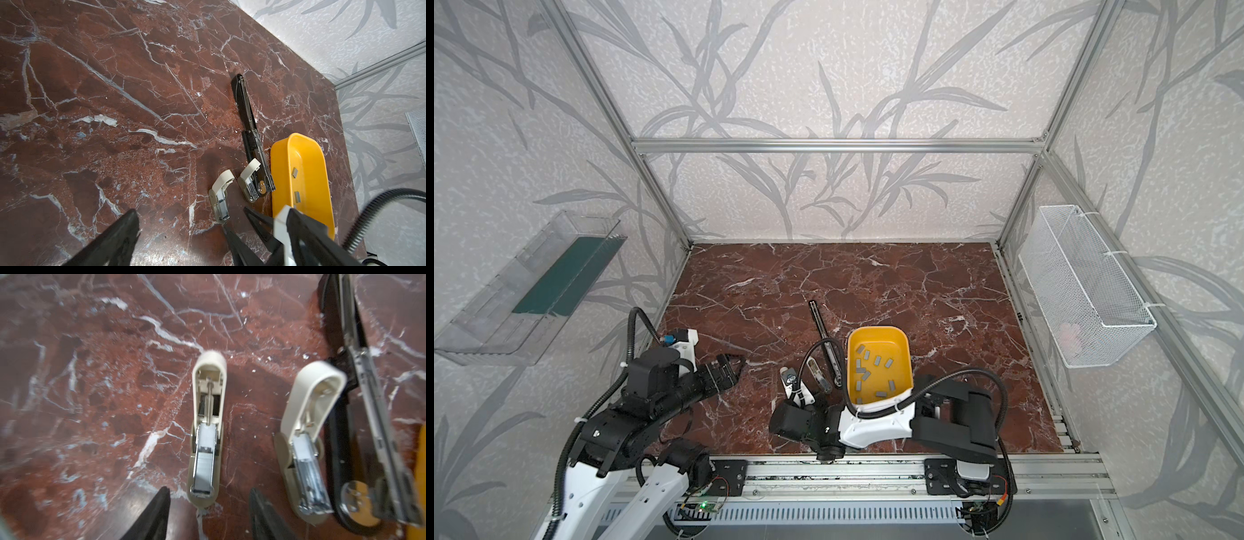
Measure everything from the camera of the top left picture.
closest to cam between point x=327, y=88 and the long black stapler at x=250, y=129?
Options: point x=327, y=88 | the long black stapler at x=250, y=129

the long black stapler at x=250, y=129

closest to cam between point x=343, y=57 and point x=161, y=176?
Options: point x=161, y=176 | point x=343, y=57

point x=161, y=176

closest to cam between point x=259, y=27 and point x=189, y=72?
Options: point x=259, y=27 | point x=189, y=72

point x=189, y=72

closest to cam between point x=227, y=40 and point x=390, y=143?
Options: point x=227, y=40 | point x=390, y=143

point x=227, y=40

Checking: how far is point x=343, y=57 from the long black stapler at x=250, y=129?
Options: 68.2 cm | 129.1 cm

68.2 cm

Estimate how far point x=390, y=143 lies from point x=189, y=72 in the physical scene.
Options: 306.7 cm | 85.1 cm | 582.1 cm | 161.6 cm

85.1 cm

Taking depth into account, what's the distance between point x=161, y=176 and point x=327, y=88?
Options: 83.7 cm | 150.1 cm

83.7 cm

